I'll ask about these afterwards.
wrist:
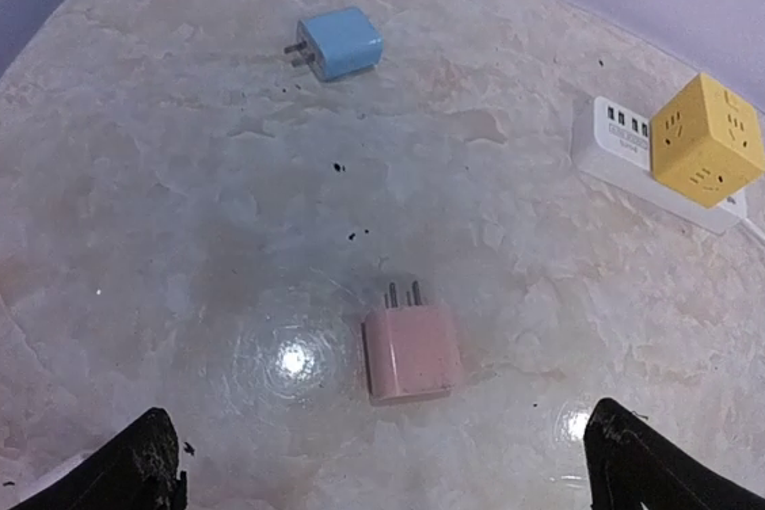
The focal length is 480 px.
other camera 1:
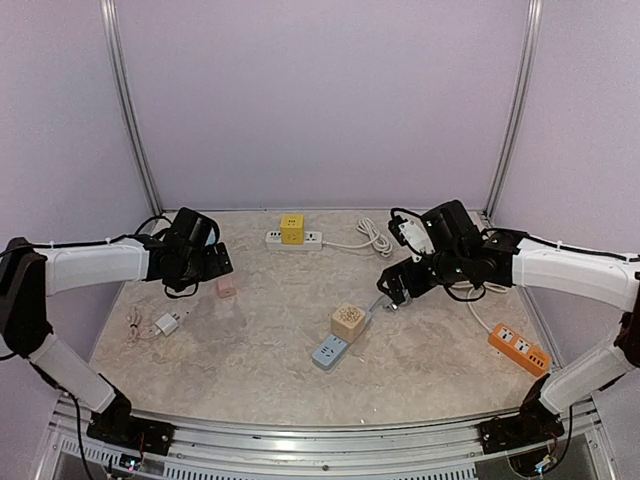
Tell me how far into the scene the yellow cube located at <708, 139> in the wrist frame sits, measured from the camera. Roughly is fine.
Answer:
0.24 metres
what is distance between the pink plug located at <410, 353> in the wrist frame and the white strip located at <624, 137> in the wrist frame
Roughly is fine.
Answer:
0.21 metres
